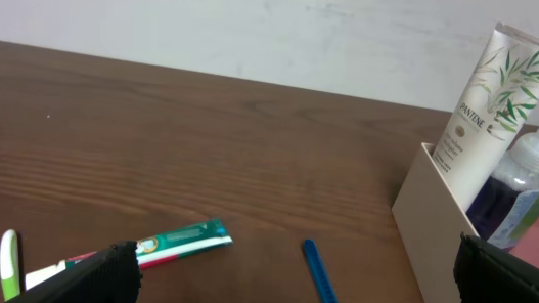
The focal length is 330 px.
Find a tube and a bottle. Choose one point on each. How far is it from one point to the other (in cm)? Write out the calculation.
Tube: at (521, 61), depth ≈ 23.5 cm
Bottle: at (519, 191), depth ≈ 28.0 cm
Difference across the image ≈ 10.4 cm
Depth difference = 28.0 - 23.5 = 4.5 cm
Straight-line distance = √(difference across the image² + depth difference²) = √(10.4² + 4.5²) = 11.3 cm
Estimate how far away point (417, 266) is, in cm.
29.6
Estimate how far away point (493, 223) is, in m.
0.299
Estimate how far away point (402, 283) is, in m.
0.292
